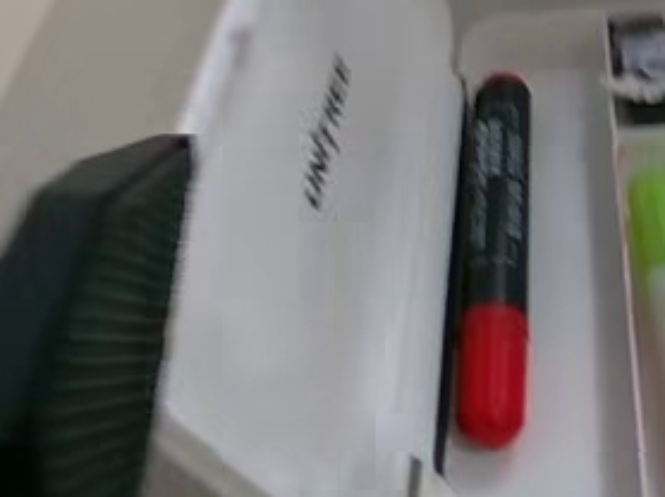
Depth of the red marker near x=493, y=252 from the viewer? 9.7 inches
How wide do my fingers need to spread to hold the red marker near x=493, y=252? 0.7 inches
